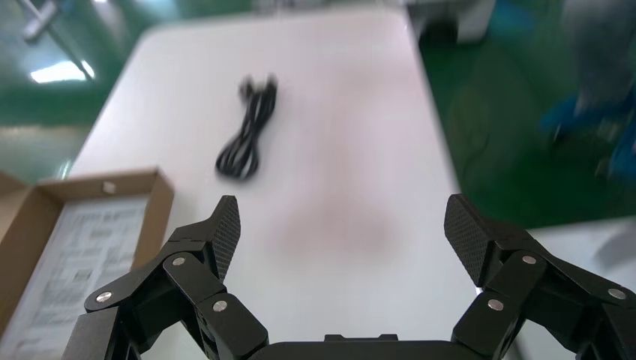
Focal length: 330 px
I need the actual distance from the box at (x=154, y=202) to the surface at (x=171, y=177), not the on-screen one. Looks like 8.3 centimetres.
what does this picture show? it shows a gripper's view of a white tabletop with a coiled black cable and an open cardboard box.
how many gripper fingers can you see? there are two gripper fingers.
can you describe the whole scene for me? a black two-fingered gripper is held over a white table with a bundled black cable on it. an open cardboard box with a printed white sheet or label inside is on the left. the floor around the table is green and shiny, and the background is blurry.
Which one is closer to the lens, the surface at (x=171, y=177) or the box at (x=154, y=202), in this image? The box at (x=154, y=202).
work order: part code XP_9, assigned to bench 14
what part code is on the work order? XP_9
